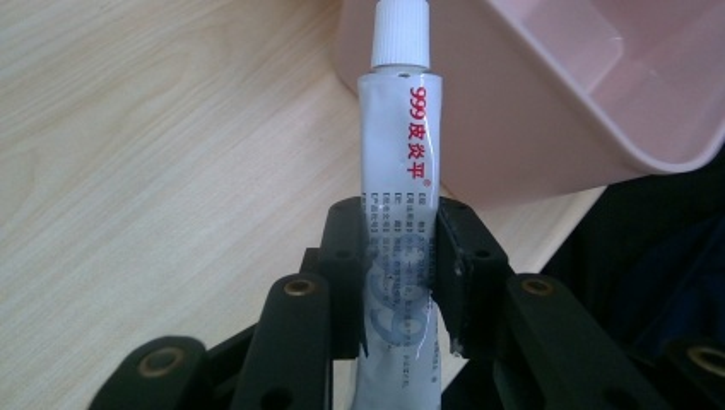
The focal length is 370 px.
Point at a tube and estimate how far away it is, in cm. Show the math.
Position in the image: (399, 368)
Endpoints: (363, 205), (436, 205)
Size in the image = 436 − 363 = 73 px
Physical size ≈ 1.8 cm
Depth = focal length × physical size ÷ size in the image = 370 × 1.8 ÷ 73 = 9.1 cm
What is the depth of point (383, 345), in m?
0.095
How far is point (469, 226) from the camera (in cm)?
8.7
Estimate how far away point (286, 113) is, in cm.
22.6
